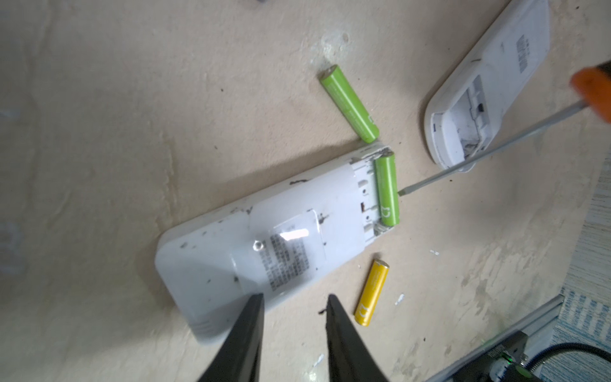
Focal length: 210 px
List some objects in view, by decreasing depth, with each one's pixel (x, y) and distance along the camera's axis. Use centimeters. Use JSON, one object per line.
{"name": "yellow battery", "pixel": [363, 313], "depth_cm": 14.7}
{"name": "green battery", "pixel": [385, 165], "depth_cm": 11.6}
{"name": "green battery", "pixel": [333, 79], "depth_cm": 10.2}

